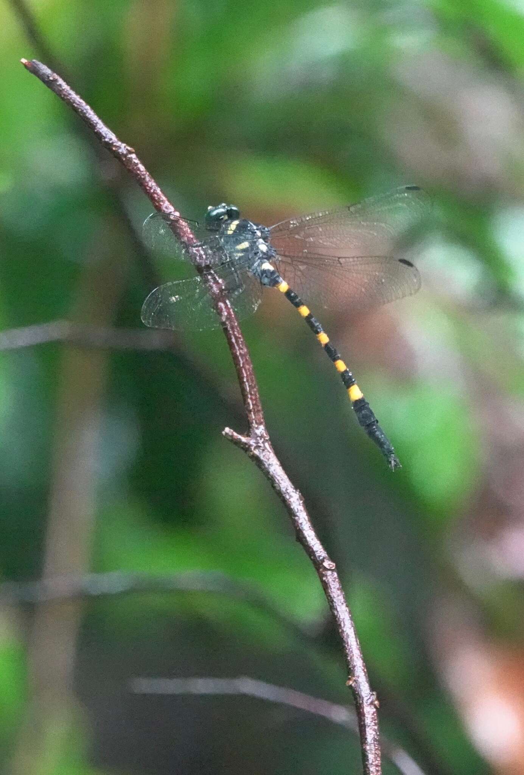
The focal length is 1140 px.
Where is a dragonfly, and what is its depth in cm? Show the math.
Pixel: (299, 271)
Endpoints: (146, 299), (415, 269)
Apparent span = √((415 − 146)² + (299 − 269)²) = 271 px
Real span ≈ 4.8 cm
Distance from the camera = focal length × real span / apparent span = 1140 × 4.8 / 271 = 20.2 cm
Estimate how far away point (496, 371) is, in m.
0.217
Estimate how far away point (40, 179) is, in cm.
21.9
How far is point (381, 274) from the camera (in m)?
0.203
